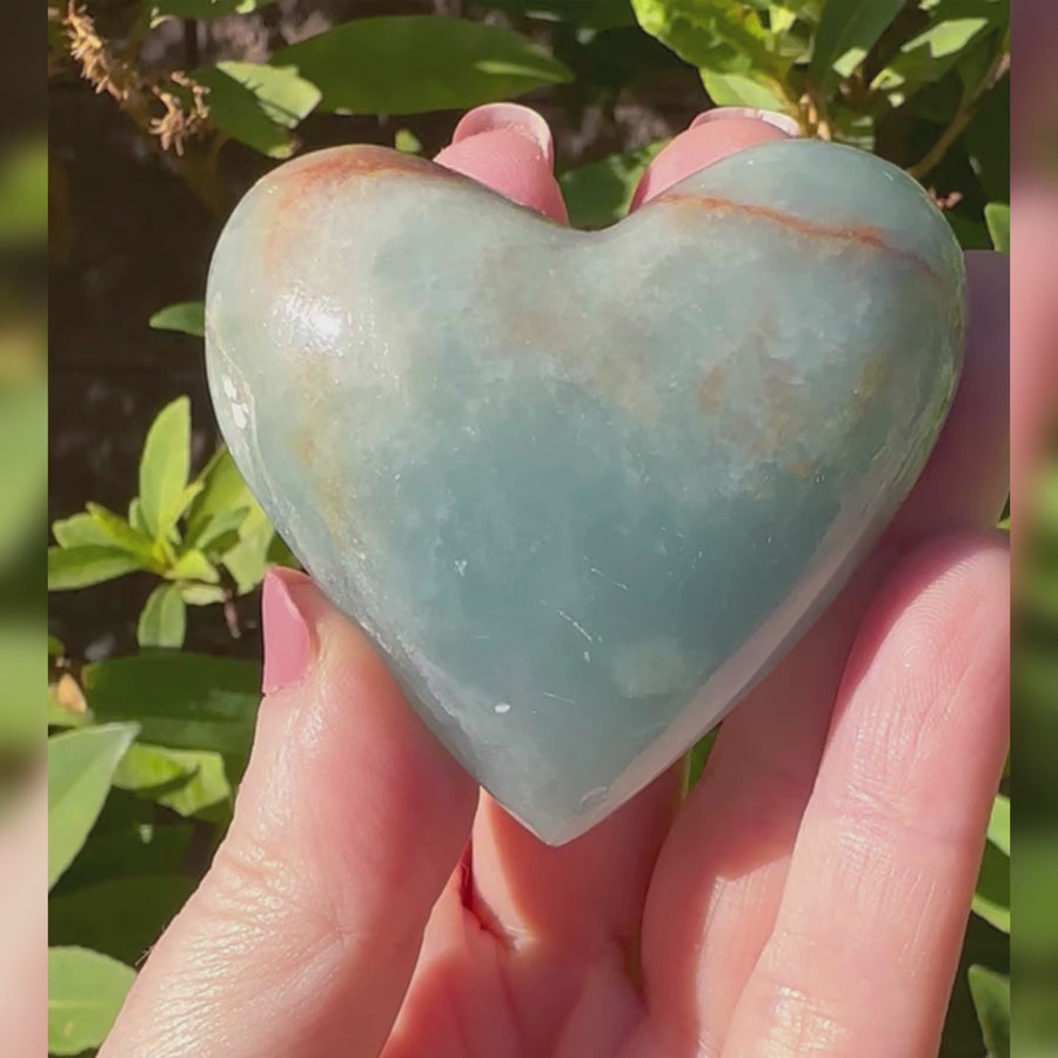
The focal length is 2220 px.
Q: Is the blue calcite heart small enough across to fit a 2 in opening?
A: No
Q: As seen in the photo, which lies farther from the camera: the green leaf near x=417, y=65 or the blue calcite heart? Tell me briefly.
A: The green leaf is the more distant one.
